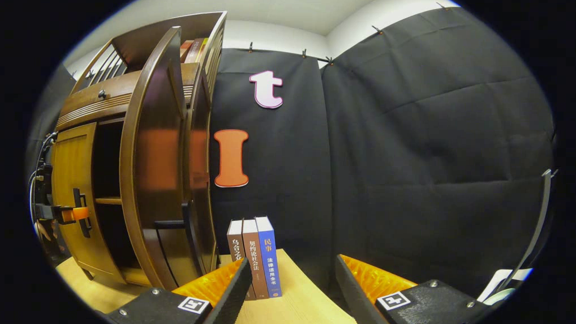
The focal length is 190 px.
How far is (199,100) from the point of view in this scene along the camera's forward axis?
45.4 centimetres

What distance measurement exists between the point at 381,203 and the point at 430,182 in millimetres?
261

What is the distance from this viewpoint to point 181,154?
0.34 metres

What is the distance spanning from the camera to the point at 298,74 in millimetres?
1085

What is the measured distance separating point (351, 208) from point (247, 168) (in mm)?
592

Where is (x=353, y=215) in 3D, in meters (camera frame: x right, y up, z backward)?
(0.341, -0.310, -0.856)

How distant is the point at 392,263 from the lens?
58.9 cm

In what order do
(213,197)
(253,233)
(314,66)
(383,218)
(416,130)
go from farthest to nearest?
(314,66)
(213,197)
(383,218)
(416,130)
(253,233)

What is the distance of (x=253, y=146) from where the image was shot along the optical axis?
92.7 cm

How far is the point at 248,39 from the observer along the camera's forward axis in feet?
4.86

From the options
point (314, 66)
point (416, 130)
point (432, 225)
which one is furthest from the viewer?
point (314, 66)

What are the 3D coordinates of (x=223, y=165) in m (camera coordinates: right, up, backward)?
(-0.326, -0.015, -0.869)

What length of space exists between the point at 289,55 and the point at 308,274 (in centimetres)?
167.3

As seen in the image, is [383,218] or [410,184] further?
[383,218]

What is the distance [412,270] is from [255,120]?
113.0 cm

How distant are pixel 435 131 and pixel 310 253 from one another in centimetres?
95.6

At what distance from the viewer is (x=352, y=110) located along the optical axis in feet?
3.07

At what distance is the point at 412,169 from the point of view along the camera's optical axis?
2.002 ft

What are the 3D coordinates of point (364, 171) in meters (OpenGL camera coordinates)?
(0.375, -0.051, -0.834)

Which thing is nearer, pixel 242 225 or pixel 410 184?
pixel 242 225

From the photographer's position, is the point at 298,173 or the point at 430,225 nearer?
the point at 430,225

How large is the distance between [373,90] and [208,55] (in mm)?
784

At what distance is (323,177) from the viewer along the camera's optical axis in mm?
1005
